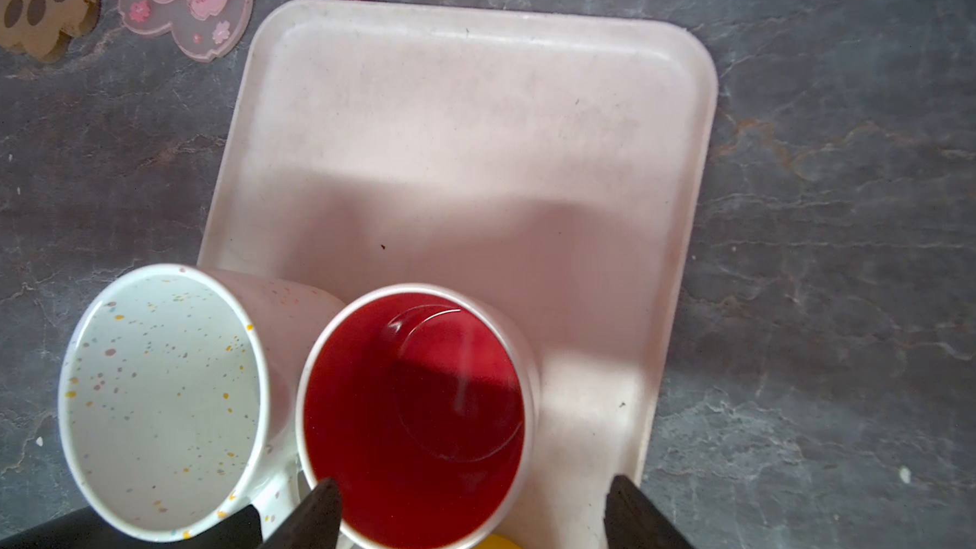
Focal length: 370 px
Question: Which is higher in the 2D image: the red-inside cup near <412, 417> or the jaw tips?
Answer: In the 2D image, the red-inside cup near <412, 417> appears higher than the jaw tips.

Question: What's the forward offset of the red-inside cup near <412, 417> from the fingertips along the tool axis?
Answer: 8.7 cm more.

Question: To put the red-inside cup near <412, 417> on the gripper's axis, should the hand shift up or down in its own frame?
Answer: It's down.

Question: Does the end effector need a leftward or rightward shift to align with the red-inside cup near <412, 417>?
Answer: Hmm, left.

